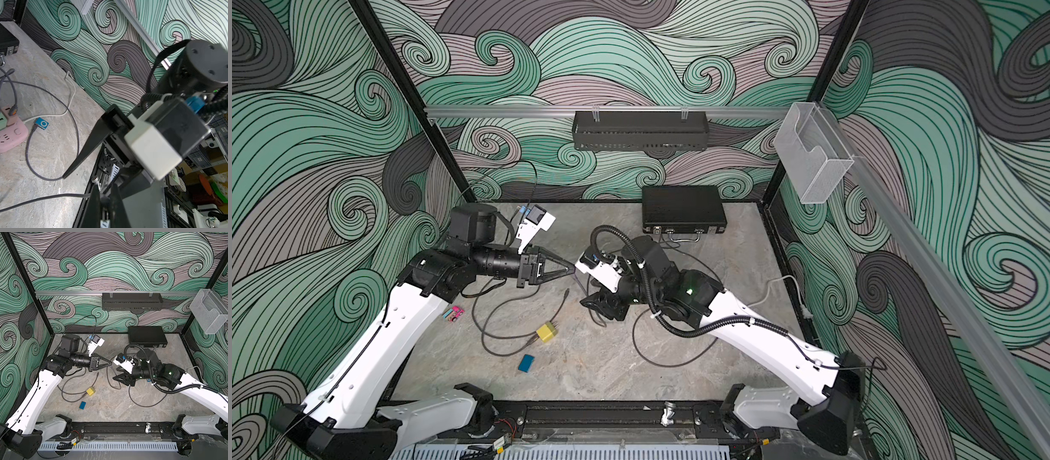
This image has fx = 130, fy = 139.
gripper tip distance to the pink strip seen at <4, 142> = 0.377m
